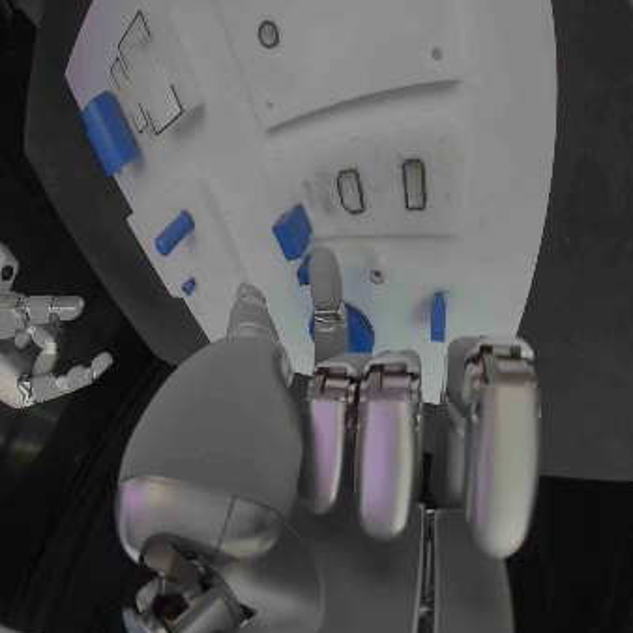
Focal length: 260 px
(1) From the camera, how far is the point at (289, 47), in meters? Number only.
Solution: 0.103
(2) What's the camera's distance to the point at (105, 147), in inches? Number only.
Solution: 6.2
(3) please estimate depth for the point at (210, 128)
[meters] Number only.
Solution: 0.155
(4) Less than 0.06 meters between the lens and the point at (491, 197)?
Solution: no
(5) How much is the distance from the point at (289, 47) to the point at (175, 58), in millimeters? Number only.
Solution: 81
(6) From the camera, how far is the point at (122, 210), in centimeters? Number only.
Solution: 26.2
